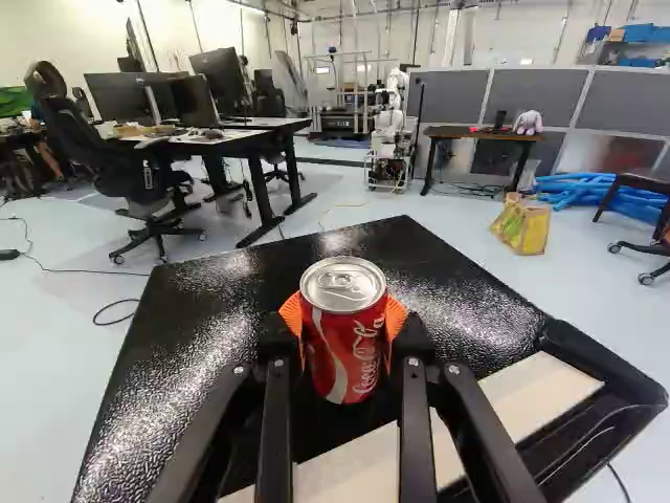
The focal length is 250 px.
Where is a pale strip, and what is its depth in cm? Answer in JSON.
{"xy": [539, 394], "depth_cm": 21.7}
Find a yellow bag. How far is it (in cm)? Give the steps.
Pixel: (523, 226)
Opposite edges: (497, 214), (548, 236)
Apparent size = √((548 - 497)² + (236 - 214)²) = 56 px
Real size ≈ 41.8 cm
Depth = focal length · real size / apparent size = 250 · 41.8 / 56 = 186.6 cm
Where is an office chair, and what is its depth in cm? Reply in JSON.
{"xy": [106, 161], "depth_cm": 144.4}
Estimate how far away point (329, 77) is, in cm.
581.4
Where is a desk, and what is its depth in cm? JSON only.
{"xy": [251, 146], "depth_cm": 152.3}
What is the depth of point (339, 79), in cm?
578.4
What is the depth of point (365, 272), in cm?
16.5
